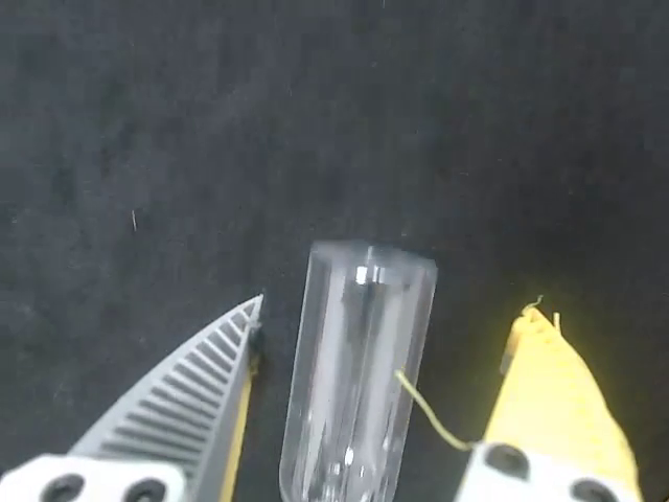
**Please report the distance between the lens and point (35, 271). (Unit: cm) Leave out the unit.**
17.0

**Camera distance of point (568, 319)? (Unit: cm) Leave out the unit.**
18.0

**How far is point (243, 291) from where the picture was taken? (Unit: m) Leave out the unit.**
0.174

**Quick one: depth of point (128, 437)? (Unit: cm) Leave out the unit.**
8.3

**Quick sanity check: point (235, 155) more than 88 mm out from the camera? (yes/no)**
yes

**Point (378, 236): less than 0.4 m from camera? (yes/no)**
yes

